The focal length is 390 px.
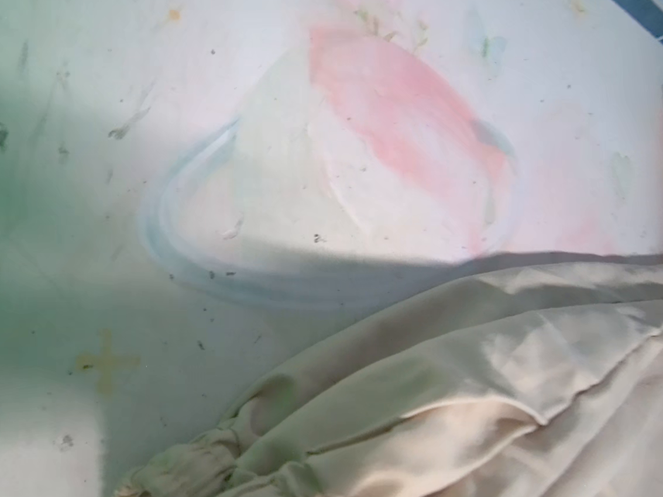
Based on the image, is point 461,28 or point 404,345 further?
point 461,28

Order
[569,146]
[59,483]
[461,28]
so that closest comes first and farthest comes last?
[59,483] < [461,28] < [569,146]

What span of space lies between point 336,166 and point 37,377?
16.9cm

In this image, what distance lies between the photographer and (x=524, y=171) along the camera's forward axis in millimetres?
341

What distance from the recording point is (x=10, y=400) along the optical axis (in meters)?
0.106

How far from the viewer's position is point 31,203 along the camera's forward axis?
124 mm

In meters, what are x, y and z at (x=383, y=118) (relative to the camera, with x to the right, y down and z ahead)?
(0.025, -0.067, 0.253)

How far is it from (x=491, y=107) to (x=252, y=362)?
0.250m

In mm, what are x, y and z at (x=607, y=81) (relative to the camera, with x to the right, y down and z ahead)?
(234, -133, 455)

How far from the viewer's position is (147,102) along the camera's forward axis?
0.161m

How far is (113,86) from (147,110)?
1.5 centimetres

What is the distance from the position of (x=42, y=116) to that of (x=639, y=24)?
57.3cm

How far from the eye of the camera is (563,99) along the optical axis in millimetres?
396

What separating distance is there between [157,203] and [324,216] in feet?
0.287

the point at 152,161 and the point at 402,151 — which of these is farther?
the point at 402,151

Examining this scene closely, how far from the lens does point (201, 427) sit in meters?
0.147

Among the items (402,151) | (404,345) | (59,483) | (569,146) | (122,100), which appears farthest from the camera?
(569,146)

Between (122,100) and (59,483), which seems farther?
(122,100)

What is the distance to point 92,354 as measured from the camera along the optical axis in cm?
12.6

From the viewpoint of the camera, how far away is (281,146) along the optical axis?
0.663 feet

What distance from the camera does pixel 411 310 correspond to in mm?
235

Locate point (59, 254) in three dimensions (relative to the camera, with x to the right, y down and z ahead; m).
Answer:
(-0.099, 0.001, 0.126)

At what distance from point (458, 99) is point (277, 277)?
0.186 m
